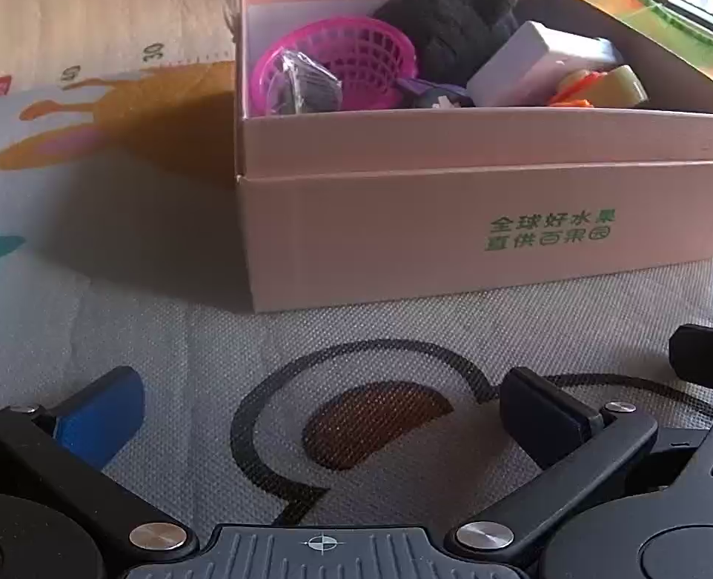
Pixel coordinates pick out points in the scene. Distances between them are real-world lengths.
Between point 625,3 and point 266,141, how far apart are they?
22.19 inches

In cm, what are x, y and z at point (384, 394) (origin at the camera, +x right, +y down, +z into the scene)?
(0.8, 3.0, 15.9)

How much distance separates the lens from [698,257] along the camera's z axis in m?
0.20

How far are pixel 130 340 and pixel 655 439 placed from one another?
0.15 metres

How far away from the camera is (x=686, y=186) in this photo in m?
0.17

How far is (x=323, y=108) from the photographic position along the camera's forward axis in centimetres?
20.3

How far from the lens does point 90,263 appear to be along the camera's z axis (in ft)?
0.63

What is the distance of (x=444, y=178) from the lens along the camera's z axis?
15.5 cm

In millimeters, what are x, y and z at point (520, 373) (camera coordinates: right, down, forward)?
(41, 21, 133)

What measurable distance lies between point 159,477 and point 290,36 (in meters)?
0.23

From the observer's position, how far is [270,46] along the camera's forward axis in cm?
28.0

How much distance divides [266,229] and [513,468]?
3.79 inches

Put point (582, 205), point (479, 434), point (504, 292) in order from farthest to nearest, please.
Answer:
point (504, 292) → point (582, 205) → point (479, 434)

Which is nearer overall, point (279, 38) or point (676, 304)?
point (676, 304)

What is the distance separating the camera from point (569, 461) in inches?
3.20

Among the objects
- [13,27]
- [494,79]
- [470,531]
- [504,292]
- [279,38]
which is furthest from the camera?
[13,27]

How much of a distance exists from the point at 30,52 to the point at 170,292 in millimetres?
565

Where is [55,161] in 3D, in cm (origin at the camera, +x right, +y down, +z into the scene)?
(-14.8, -6.1, 24.0)

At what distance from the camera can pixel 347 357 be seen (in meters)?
0.17

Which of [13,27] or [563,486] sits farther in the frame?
[13,27]

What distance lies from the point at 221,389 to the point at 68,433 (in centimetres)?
6.4

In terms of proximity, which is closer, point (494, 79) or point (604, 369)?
point (604, 369)

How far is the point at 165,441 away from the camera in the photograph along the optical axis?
142 mm
